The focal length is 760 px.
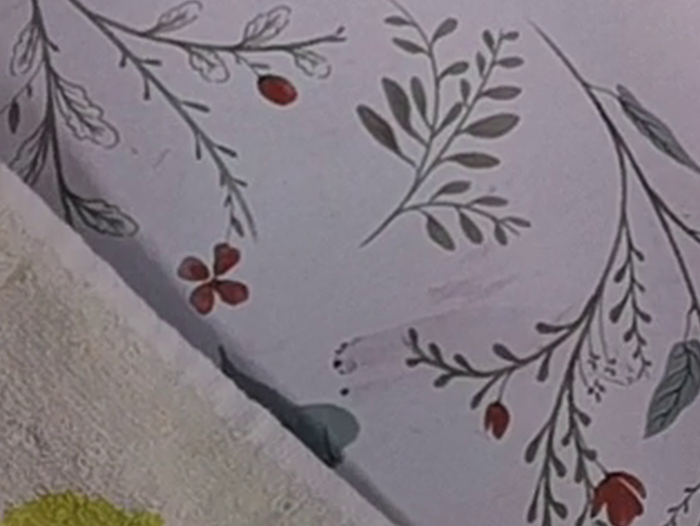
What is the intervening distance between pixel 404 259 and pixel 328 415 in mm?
32

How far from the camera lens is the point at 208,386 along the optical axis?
126 mm

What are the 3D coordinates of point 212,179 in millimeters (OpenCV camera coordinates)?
(-25, -16, 139)

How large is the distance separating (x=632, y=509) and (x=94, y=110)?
0.426 ft

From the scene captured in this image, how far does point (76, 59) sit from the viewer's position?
0.140 metres

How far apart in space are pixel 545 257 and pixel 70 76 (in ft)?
0.325

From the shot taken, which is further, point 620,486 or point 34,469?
point 620,486

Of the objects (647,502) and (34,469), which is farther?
(647,502)

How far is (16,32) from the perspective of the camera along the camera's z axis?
0.457 ft

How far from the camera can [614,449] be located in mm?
139

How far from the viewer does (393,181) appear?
0.144m

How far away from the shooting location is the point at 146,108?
0.140 metres

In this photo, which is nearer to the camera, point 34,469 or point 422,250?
point 34,469

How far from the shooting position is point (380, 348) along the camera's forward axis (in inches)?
5.38

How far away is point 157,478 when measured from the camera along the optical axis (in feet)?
0.408

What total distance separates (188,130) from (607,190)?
0.084 metres

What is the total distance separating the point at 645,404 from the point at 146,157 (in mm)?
108

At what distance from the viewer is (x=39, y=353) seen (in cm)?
12.1

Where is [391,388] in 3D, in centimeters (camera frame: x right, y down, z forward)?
(0.7, 2.3, 13.5)

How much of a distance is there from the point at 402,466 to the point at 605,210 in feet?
0.217

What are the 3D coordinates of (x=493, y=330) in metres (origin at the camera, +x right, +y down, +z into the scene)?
(0.027, 0.013, 0.140)
